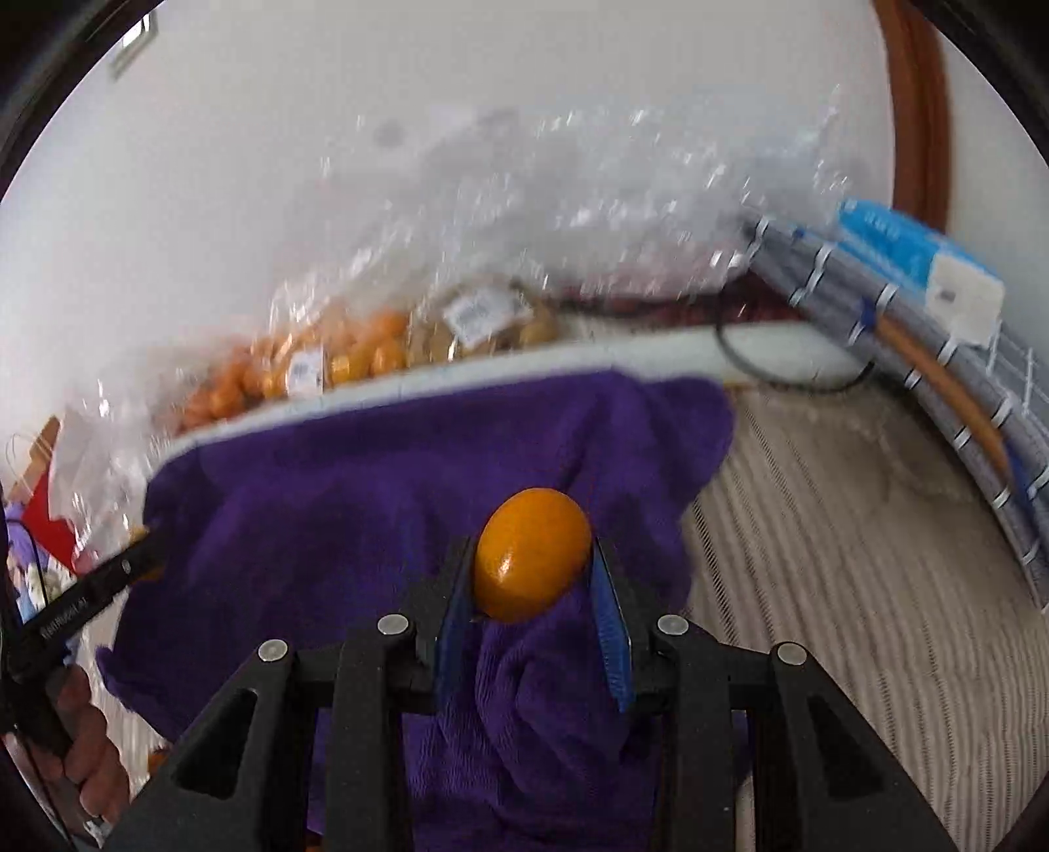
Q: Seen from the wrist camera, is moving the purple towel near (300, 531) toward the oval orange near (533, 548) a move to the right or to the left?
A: right
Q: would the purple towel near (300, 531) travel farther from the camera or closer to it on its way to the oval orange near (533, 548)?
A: closer
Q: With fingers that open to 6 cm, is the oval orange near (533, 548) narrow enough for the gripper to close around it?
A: yes
